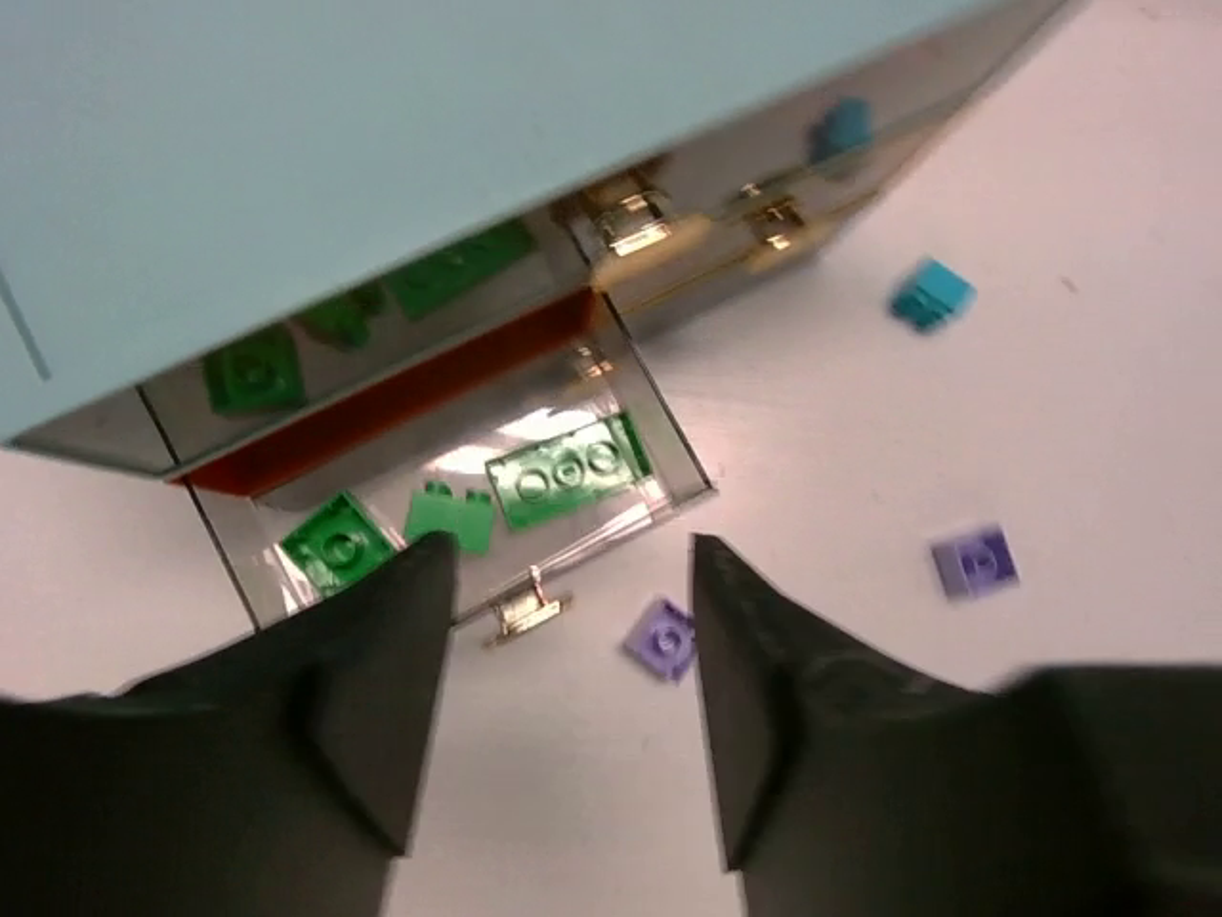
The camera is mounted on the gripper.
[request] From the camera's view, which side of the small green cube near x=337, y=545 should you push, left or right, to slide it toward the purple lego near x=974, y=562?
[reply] left
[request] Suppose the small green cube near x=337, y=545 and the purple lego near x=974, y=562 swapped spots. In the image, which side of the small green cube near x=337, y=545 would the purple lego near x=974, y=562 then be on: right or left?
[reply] left
